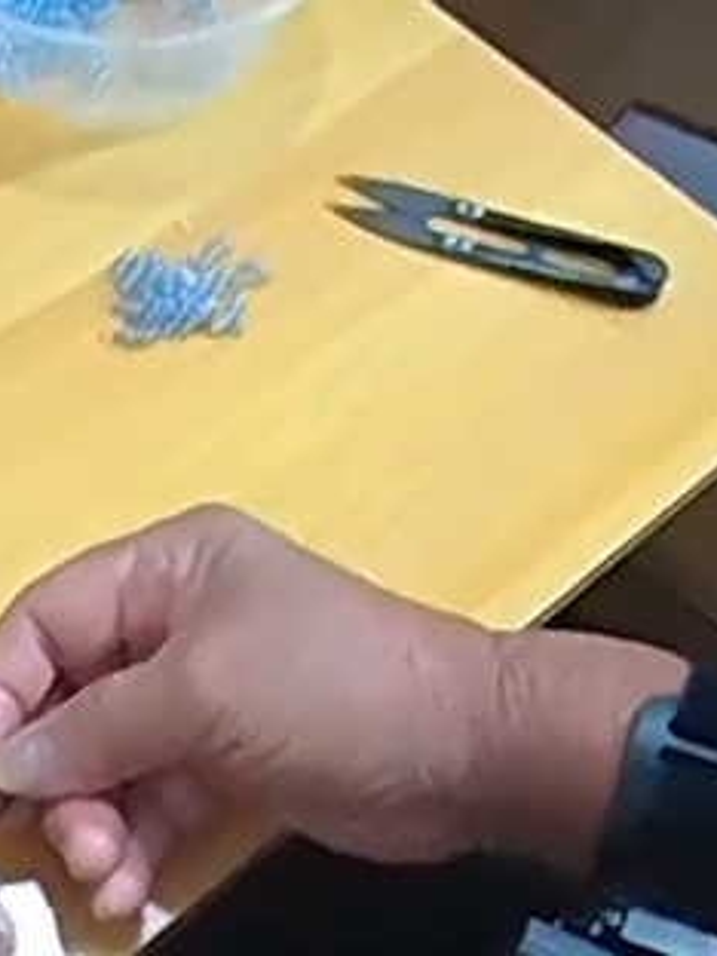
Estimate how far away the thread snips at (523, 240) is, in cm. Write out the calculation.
Endpoints: (338, 181), (669, 276)
Actual size ~ 10.7 cm
Size in pixels = sqrt((669 - 338)**2 + (276 - 181)**2) = 344 px
Focal length ~ 1720 px
Depth = focal length * actual size / size in pixels = 1720 * 10.7 / 344 = 53.5 cm
